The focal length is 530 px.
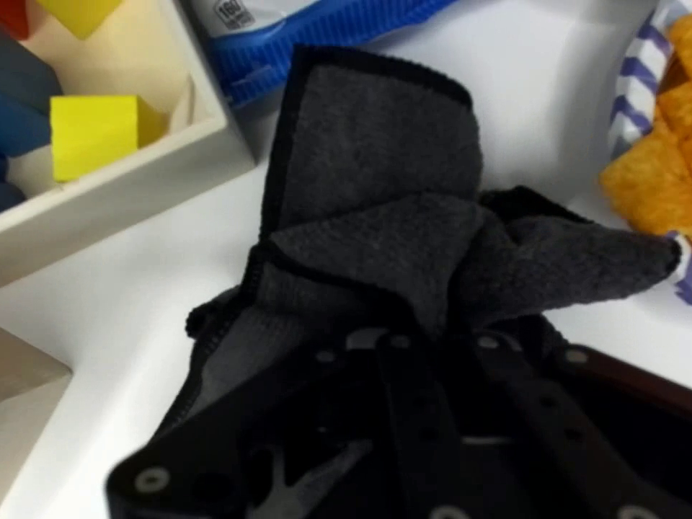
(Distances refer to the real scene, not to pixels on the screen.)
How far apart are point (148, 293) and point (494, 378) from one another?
0.479 feet

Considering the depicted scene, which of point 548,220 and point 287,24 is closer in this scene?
point 548,220

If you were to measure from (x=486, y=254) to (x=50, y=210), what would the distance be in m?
0.125

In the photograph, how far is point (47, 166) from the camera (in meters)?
0.204

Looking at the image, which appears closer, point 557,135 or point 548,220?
point 548,220

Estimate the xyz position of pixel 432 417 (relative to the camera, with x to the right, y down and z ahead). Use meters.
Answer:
(0.015, 0.028, 0.095)

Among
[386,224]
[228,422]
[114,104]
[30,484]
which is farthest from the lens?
[30,484]

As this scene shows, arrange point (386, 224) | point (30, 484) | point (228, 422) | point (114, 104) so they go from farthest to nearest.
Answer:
point (30, 484) → point (114, 104) → point (386, 224) → point (228, 422)

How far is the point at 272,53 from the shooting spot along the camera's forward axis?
0.193m

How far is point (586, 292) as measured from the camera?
14.6cm

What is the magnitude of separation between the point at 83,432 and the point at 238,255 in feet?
0.307

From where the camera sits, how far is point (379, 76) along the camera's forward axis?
15.6cm

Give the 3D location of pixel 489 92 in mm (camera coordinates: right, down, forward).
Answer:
(56, -66, 213)

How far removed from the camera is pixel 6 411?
0.536 ft

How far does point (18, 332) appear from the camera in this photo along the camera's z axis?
20.5 centimetres

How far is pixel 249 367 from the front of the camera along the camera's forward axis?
131 mm

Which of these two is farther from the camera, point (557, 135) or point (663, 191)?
point (557, 135)

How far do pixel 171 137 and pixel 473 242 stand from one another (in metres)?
0.090

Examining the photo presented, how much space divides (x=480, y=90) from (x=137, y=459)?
0.601 ft

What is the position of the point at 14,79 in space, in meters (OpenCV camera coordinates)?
(-0.109, -0.059, 0.169)

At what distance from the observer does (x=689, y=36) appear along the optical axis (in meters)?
0.181

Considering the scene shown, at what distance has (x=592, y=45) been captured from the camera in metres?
0.214
